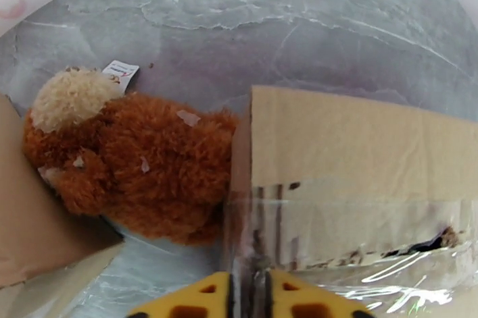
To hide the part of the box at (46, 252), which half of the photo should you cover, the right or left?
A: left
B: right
A
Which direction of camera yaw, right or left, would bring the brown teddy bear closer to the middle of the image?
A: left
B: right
A
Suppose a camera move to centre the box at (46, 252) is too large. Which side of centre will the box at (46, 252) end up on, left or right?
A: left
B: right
B
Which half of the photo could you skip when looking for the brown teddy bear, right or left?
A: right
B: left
A
